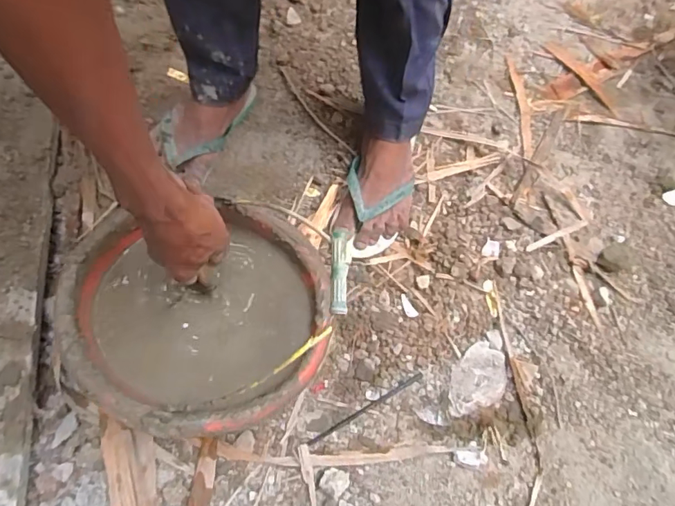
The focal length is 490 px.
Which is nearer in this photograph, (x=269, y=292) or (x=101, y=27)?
(x=101, y=27)

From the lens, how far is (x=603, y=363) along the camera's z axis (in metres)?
0.768

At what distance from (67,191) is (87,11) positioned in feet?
1.735

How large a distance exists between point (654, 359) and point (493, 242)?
0.302 m

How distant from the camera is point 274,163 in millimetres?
844

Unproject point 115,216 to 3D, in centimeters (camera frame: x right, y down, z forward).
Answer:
(-25.5, -4.2, 56.6)

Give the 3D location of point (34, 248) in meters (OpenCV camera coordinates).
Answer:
(-0.428, -0.006, 0.697)

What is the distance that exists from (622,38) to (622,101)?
0.145 m

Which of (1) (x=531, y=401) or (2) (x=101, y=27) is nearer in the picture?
(2) (x=101, y=27)

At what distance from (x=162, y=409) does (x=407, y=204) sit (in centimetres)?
48.8

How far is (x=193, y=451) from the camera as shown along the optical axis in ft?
2.174

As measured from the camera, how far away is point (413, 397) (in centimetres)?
72.1

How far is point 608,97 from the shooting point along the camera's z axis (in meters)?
0.921

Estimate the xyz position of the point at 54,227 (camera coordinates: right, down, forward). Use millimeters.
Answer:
(-435, -39, 761)

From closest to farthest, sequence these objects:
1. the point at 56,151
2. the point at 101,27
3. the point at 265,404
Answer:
the point at 101,27, the point at 265,404, the point at 56,151

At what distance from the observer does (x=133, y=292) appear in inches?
23.31

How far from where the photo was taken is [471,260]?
80.9cm

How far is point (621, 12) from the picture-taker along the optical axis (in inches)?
38.71

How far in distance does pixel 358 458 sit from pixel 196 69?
23.99 inches

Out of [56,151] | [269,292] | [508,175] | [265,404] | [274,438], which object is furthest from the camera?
[508,175]

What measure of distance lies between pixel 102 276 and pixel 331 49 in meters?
0.600

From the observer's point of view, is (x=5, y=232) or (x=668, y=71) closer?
(x=5, y=232)

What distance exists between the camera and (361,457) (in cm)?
67.4
